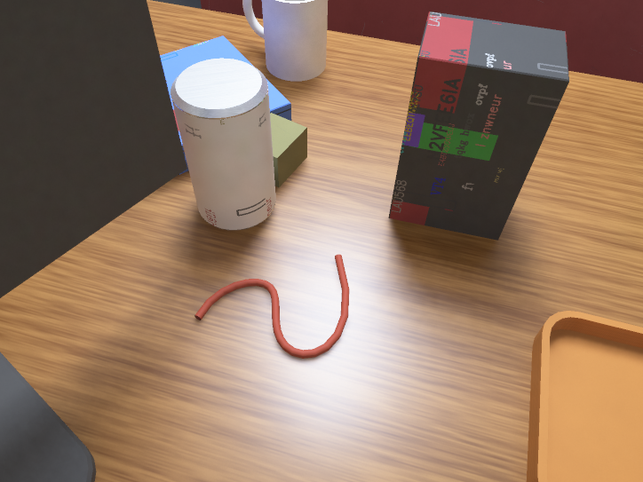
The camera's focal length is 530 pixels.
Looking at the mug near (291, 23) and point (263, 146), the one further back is the mug near (291, 23).
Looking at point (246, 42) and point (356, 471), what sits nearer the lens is point (356, 471).
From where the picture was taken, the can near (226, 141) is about 357mm away.
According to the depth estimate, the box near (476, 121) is 351mm from the camera.
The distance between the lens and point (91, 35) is 245mm.
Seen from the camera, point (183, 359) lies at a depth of 363mm.
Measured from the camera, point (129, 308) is 387mm away.
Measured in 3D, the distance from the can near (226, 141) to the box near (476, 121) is 168mm.
